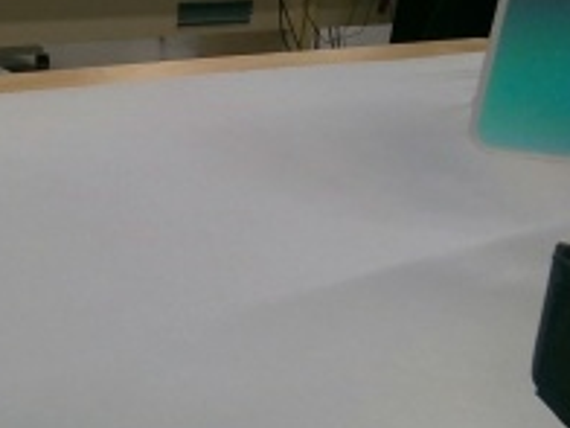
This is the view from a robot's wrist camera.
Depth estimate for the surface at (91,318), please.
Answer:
roughly 23.9 cm
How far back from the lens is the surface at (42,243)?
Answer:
roughly 27.6 cm
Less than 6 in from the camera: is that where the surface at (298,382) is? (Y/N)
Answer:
N
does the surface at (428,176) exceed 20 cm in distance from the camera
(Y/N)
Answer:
Y
